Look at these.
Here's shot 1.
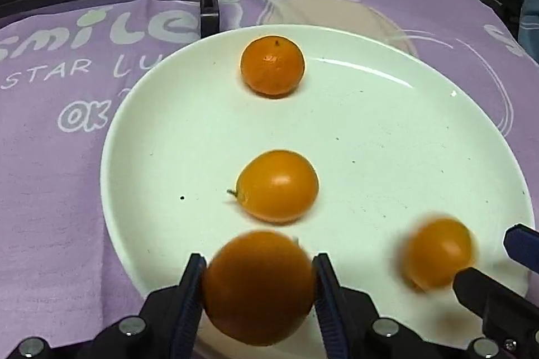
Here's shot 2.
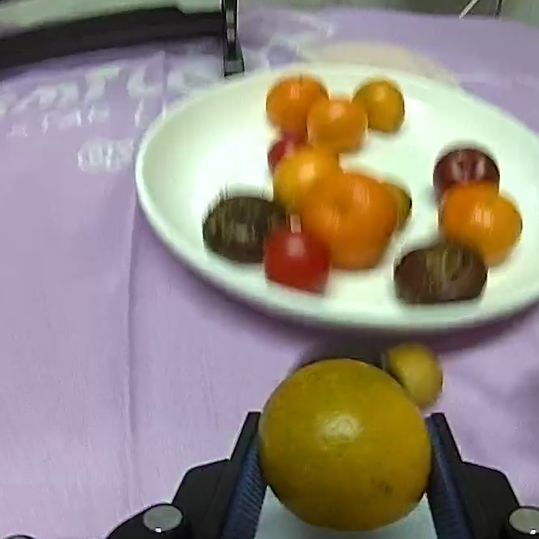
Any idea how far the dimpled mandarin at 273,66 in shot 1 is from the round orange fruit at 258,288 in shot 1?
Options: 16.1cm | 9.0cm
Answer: 16.1cm
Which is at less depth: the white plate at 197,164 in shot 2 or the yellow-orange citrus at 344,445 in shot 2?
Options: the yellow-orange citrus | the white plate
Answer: the yellow-orange citrus
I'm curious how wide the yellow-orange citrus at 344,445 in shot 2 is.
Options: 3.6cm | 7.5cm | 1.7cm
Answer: 3.6cm
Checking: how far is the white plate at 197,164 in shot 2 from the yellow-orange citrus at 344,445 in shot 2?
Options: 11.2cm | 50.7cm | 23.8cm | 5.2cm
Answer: 23.8cm
